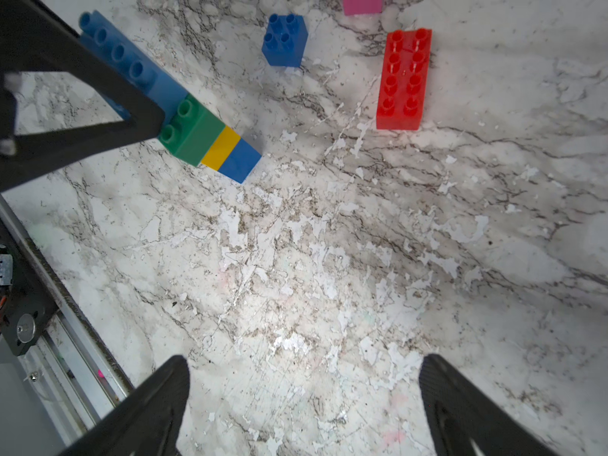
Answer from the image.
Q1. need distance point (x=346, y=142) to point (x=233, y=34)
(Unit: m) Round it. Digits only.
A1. 0.17

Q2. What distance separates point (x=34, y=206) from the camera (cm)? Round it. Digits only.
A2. 32

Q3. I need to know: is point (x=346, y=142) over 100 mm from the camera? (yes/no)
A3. yes

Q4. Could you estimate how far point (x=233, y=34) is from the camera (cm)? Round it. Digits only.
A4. 26

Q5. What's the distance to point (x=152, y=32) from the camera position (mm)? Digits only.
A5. 293

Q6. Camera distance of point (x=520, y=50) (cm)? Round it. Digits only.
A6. 19

